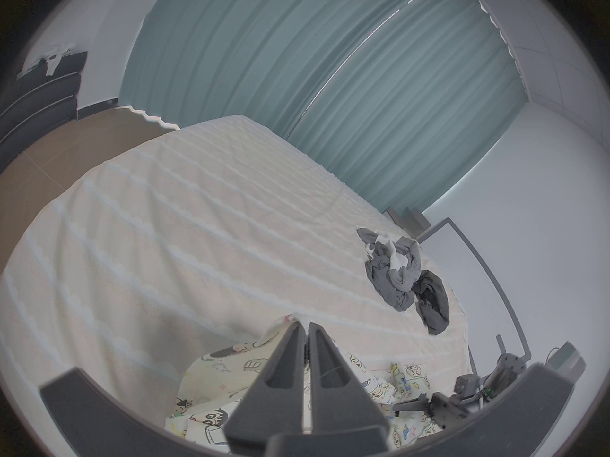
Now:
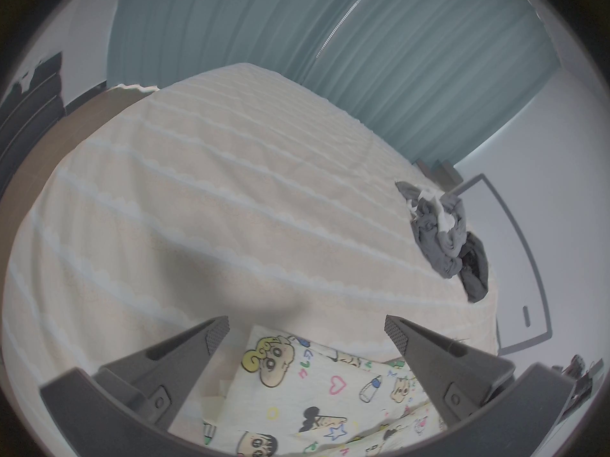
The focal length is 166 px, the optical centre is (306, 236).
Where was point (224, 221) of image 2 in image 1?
[209, 247]
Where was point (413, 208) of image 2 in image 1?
[371, 251]
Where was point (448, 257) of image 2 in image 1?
[399, 291]
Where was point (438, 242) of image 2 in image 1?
[389, 278]
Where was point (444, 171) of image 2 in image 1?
[413, 218]
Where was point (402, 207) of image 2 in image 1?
[359, 250]
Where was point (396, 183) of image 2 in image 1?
[357, 229]
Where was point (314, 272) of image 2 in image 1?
[268, 290]
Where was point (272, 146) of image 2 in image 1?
[250, 196]
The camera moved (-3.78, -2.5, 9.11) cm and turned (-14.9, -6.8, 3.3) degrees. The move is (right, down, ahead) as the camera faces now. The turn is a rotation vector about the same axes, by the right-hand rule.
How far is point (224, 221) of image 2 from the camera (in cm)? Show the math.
In image 1: (209, 247)
Lens distortion: too large to triangulate
Depth by eye ≈ 18.3 cm
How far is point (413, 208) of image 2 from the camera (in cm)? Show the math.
In image 1: (371, 251)
Lens distortion: too large to triangulate
Depth by eye ≈ 50.6 cm
